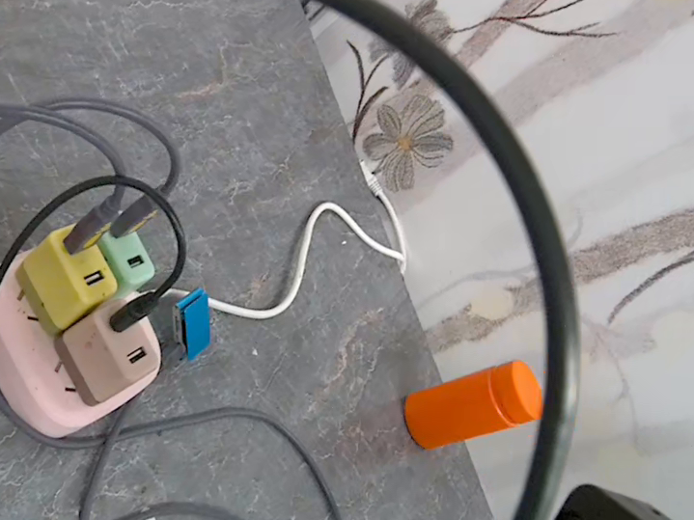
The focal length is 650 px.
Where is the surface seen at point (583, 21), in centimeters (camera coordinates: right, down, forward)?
(22.2, -21.9, 75.4)

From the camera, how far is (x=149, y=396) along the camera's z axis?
40.4 centimetres

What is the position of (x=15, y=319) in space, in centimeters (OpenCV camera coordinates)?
(-17.5, 2.9, 31.3)

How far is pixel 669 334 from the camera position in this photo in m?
0.716

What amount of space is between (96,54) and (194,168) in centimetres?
11.4

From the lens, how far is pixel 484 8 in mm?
804

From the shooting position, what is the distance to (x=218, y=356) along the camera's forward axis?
18.72 inches

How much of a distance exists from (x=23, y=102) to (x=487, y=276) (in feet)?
1.814

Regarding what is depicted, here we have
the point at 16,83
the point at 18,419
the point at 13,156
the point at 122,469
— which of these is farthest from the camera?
the point at 16,83

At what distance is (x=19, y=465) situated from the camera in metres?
0.312

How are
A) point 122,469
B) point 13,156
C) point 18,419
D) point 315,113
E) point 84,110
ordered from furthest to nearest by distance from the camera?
1. point 315,113
2. point 84,110
3. point 13,156
4. point 122,469
5. point 18,419

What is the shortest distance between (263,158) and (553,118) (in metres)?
0.322

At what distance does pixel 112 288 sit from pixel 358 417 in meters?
0.325

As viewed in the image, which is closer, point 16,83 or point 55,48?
point 16,83

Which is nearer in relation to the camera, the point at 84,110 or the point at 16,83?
the point at 16,83

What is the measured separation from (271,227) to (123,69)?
182 millimetres

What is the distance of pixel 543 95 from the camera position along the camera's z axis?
2.541ft

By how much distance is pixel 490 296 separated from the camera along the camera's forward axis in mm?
804

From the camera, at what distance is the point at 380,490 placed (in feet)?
1.890

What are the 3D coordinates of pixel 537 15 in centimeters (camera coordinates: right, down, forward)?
(18.5, -23.5, 77.6)

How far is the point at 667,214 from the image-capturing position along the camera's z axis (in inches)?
28.25

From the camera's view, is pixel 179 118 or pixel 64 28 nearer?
pixel 64 28

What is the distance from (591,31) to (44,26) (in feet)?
1.772
